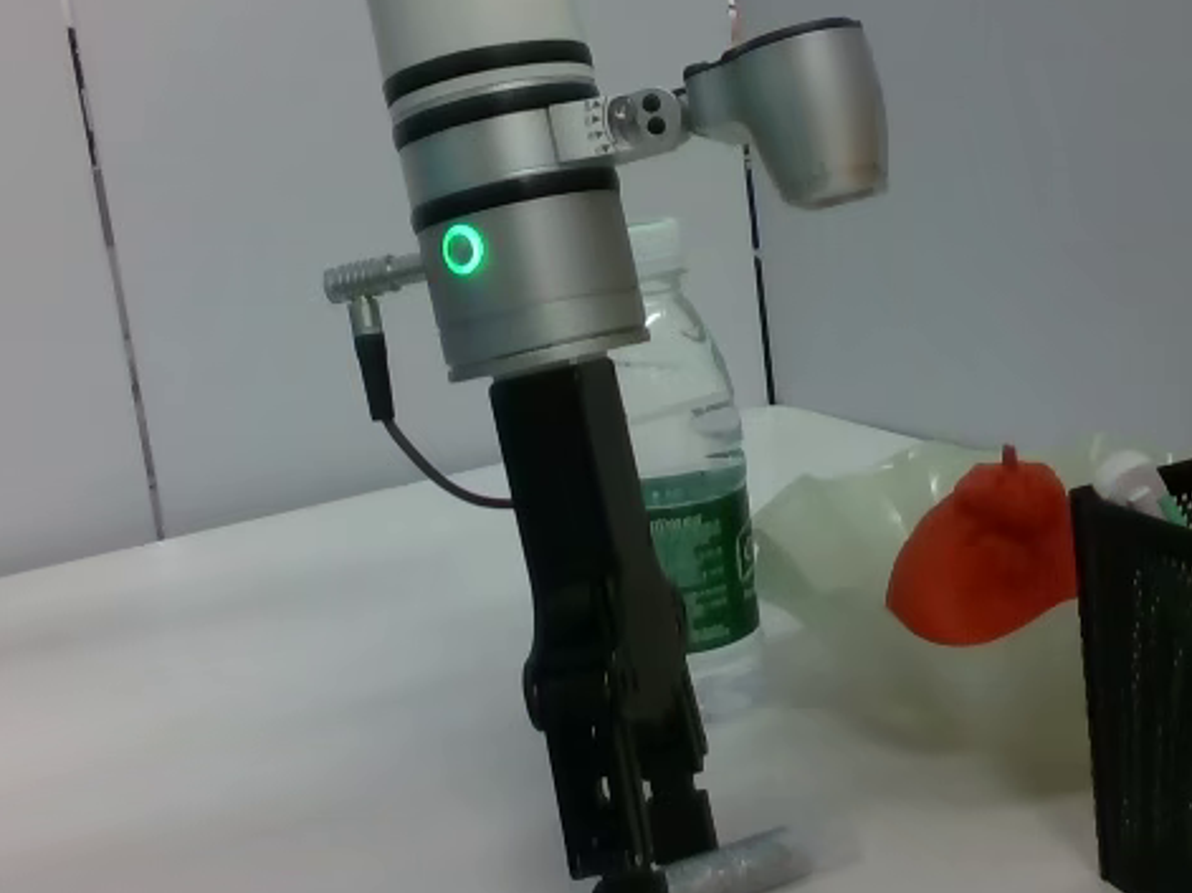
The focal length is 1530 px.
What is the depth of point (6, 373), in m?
0.862
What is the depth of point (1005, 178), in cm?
80.8
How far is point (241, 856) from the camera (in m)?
0.489
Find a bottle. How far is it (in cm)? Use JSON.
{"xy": [684, 418], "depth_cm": 52.9}
